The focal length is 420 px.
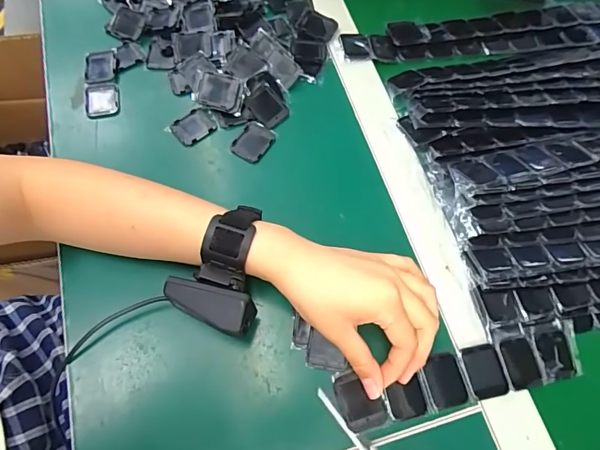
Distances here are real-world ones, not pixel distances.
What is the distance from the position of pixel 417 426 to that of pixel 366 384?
2.02 inches

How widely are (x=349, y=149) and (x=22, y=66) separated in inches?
21.63

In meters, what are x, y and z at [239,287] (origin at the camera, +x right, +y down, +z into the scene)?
(-0.046, 0.047, 0.318)

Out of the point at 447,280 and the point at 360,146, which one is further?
the point at 360,146

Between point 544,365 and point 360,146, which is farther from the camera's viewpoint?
point 360,146

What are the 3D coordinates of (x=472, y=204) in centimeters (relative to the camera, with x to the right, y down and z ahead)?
(15.1, -1.8, 36.8)

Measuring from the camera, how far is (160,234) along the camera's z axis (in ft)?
1.047

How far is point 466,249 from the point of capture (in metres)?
0.362

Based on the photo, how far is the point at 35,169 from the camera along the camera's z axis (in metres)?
0.321

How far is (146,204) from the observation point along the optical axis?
31.8 centimetres

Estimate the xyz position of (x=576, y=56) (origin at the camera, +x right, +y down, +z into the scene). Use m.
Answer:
(0.308, -0.188, 0.469)

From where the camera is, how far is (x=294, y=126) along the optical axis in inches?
16.77

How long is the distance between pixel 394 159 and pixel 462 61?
0.165 metres

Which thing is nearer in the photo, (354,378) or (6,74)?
(354,378)

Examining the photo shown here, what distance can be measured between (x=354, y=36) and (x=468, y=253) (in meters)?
0.274

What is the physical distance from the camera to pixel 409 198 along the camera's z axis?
39.0 cm

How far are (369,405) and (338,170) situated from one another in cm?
20.7

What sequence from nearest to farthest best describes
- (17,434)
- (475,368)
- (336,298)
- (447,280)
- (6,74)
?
(336,298) < (475,368) < (447,280) < (17,434) < (6,74)

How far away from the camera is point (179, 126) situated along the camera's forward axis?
0.421m

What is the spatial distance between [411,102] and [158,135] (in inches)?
10.25

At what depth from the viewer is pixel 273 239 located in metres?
0.316

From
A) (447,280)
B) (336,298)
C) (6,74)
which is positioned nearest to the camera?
(336,298)

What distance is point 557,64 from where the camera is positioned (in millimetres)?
460
